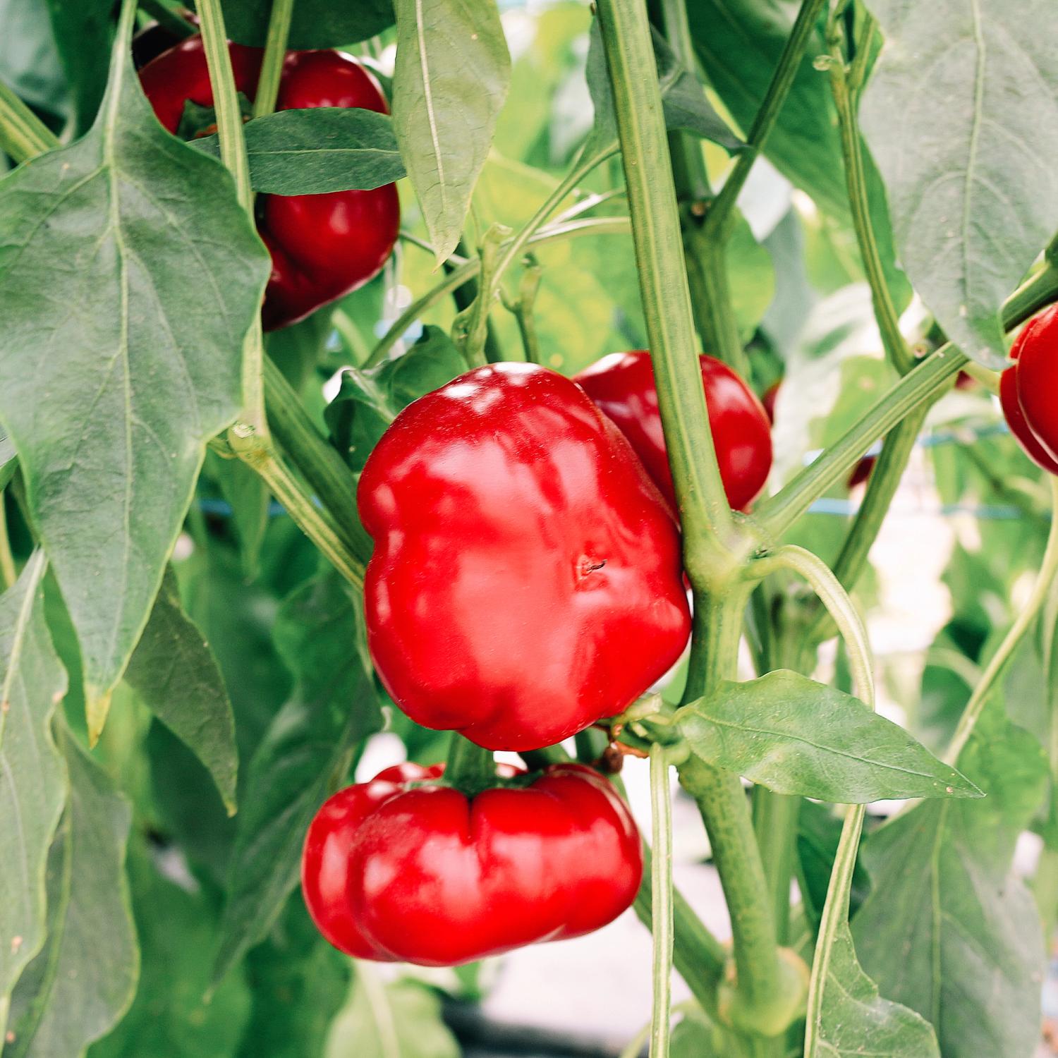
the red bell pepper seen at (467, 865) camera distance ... 16 inches
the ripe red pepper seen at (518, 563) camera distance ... 15 inches
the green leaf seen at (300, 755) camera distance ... 20 inches
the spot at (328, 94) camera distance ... 17 inches
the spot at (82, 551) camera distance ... 13 inches
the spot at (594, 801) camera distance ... 17 inches
